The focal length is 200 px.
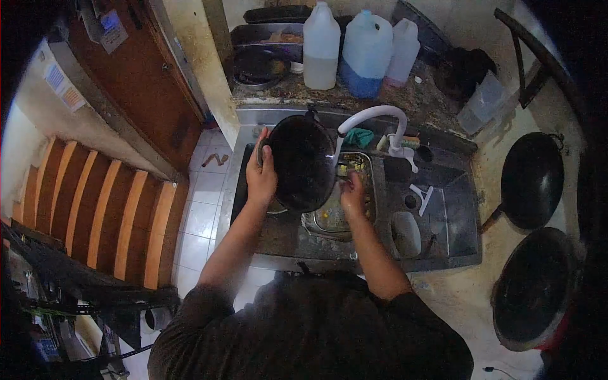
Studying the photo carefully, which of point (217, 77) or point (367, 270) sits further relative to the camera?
point (217, 77)

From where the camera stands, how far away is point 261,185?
381 mm

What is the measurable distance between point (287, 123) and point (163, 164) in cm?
127.8

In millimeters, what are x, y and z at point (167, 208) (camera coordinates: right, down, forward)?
(-1081, 97, 1364)

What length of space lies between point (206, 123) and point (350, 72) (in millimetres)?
1592

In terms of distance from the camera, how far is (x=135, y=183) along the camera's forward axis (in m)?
1.241

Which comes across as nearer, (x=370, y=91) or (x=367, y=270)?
(x=367, y=270)

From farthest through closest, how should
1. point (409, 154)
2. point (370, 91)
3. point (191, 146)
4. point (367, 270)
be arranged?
point (191, 146)
point (370, 91)
point (409, 154)
point (367, 270)

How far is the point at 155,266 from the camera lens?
1193 mm

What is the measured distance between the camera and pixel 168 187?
1393 millimetres

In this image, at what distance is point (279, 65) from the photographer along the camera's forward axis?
23.76 inches

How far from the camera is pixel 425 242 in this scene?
82.3cm

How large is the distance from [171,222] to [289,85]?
4.748 feet

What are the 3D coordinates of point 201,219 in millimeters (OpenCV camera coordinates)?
(-811, 194, 1511)

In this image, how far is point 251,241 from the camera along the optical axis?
1.269 ft

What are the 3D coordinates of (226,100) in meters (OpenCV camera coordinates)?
(-0.285, -0.391, 0.683)

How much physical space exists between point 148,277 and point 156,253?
226 mm

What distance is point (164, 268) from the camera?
4.078 feet

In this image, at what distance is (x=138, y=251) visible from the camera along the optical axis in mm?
1123

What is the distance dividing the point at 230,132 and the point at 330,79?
0.533m

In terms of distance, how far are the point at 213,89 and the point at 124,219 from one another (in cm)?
137.8

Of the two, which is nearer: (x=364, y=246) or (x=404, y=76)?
(x=364, y=246)

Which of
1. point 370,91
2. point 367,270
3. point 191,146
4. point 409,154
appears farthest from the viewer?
point 191,146
